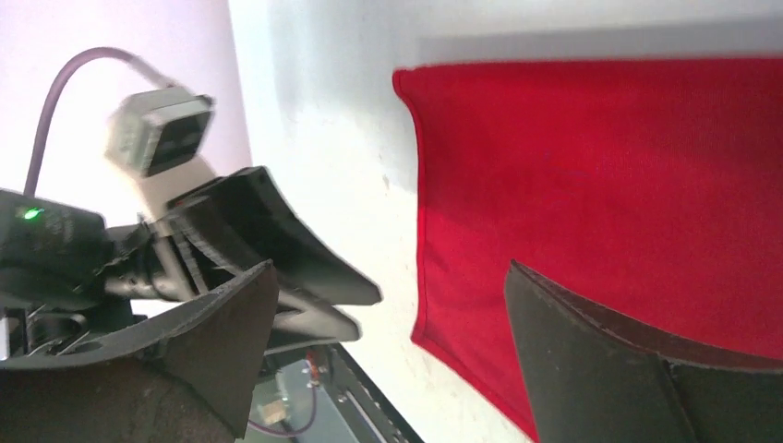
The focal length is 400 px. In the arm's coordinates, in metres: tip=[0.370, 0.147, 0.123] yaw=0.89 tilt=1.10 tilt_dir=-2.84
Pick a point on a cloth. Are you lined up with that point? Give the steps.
Cloth: at (602, 163)
Where the gripper would land if it went straight down: (572, 214)
Offset right in the image ≈ 0.011 m
Offset up in the image ≈ 0.028 m
Image right, in the arm's axes = (cos(yaw), sin(yaw)) = (cos(0.89), sin(0.89)) = (0.629, 0.777)
Image up, in the arm's axes = (-sin(yaw), cos(yaw)) = (-0.777, 0.629)
Move = offset right × image right + offset up × image up = 0.011 × (0.629, 0.777) + 0.028 × (-0.777, 0.629) = (-0.015, 0.026) m
Target = tip + move = (0.370, 0.147) + (-0.015, 0.026) = (0.355, 0.173) m
Length of the move = √((-0.015)² + 0.026²) = 0.030 m
Lined up (within 0.02 m)? 0.030 ≥ 0.02, so no
